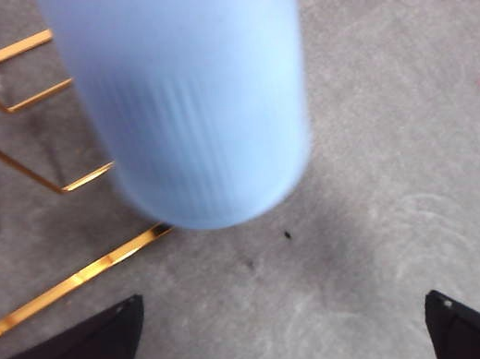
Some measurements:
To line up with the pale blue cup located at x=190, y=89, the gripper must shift left.
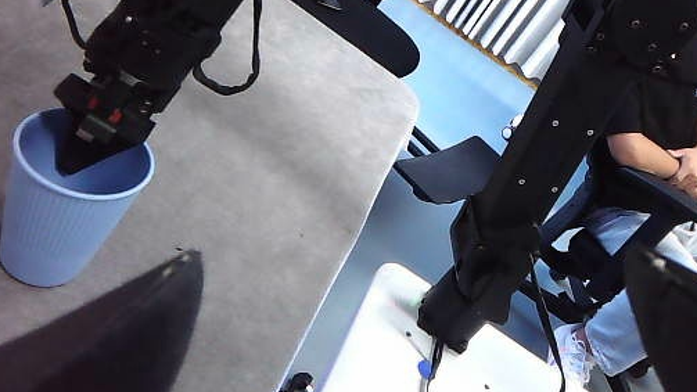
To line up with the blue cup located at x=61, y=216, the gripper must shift left.
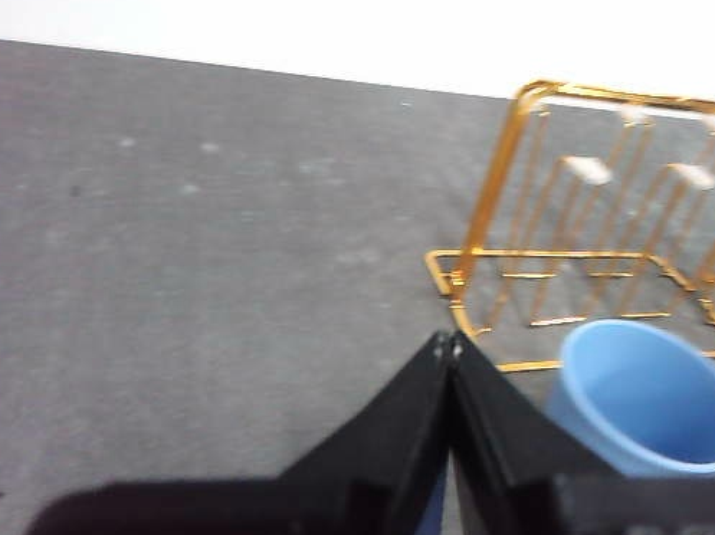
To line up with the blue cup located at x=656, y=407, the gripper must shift right.
